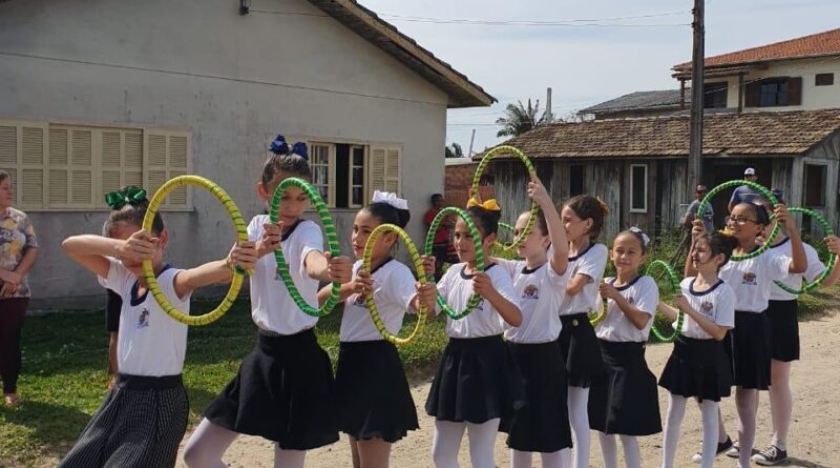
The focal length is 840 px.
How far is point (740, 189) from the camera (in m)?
7.160
